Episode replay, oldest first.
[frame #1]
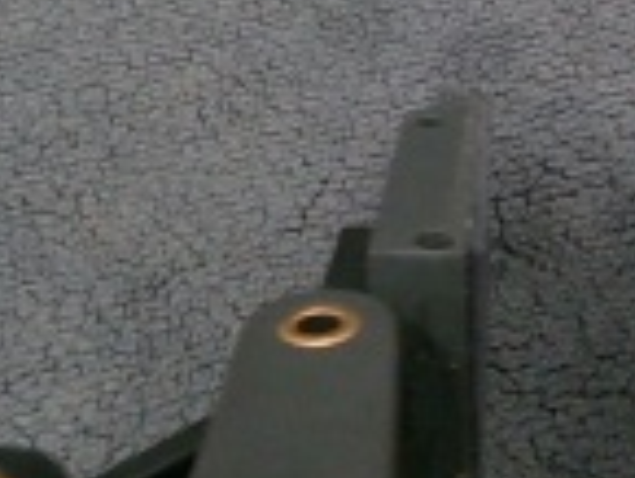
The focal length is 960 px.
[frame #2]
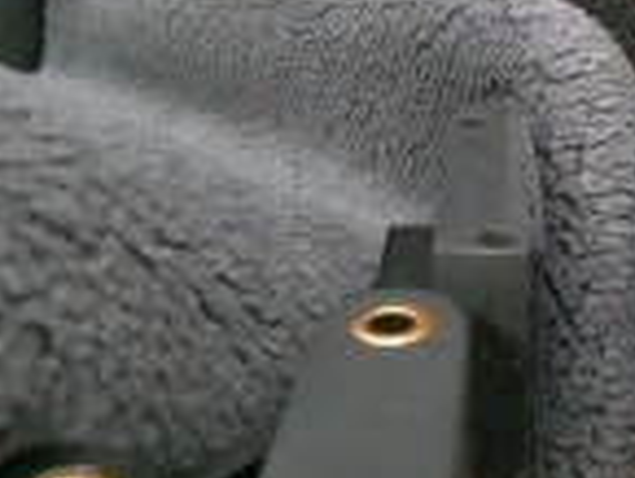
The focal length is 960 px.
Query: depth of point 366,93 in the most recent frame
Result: 4 inches
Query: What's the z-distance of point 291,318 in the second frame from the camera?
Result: 4 inches
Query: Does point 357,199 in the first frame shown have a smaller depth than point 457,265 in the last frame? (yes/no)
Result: no
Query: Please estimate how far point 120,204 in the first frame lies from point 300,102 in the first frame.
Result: 1 inch
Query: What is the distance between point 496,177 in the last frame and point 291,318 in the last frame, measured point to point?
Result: 1 inch
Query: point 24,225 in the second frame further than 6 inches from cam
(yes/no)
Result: no
